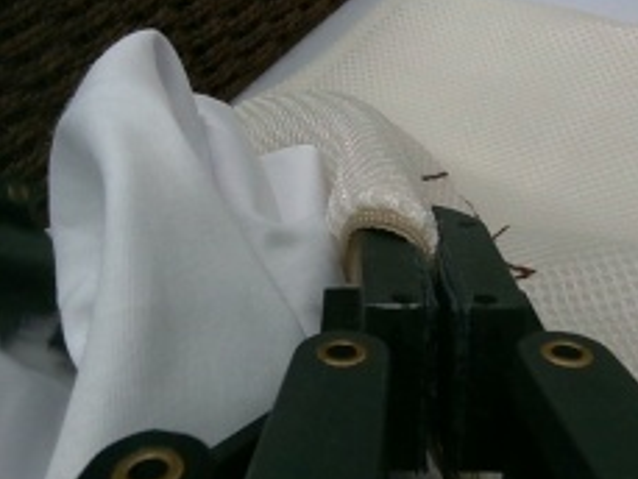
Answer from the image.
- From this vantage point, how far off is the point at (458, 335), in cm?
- 7.9 centimetres.
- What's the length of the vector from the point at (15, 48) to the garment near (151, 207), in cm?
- 16.9 centimetres.
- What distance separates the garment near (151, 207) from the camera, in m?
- 0.096 metres.
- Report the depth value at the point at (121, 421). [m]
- 0.090 metres.
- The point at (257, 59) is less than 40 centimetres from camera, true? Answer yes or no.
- Yes.
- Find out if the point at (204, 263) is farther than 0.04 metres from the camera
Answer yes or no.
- Yes.
